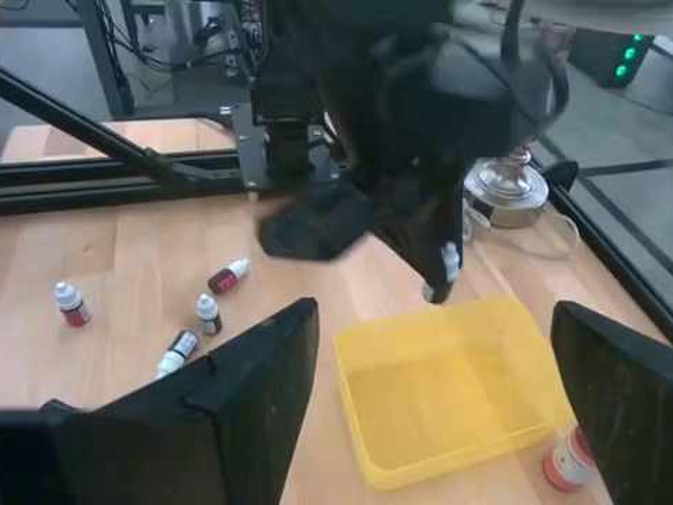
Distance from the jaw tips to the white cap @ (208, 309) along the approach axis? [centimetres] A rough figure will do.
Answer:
About 28cm
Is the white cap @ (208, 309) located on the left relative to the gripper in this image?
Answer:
Yes
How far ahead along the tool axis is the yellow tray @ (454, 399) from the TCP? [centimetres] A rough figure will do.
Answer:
About 26cm
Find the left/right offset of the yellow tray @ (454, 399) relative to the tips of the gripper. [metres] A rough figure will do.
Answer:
0.05m to the right
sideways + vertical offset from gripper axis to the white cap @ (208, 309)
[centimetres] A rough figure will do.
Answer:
18cm to the left; 14cm down
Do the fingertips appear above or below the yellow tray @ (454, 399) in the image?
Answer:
Above
